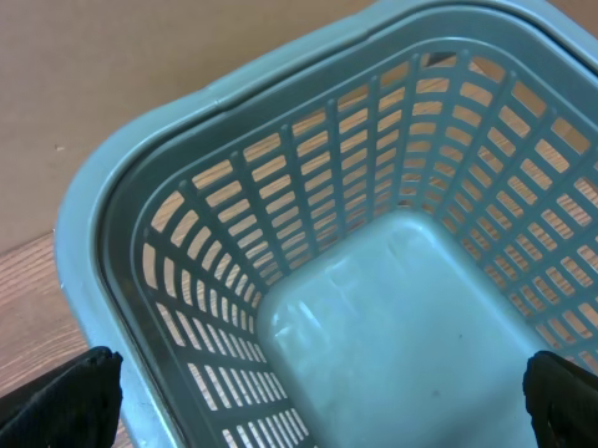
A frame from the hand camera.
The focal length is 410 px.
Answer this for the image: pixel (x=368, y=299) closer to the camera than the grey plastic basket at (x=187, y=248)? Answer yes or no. No.
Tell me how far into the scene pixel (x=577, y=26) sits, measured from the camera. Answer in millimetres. 192 millimetres.
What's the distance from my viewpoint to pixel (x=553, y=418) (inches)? 3.1 inches.
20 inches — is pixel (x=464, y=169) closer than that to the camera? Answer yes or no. Yes.
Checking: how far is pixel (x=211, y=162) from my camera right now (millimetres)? 218 millimetres.
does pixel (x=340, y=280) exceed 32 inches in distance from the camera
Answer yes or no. No.
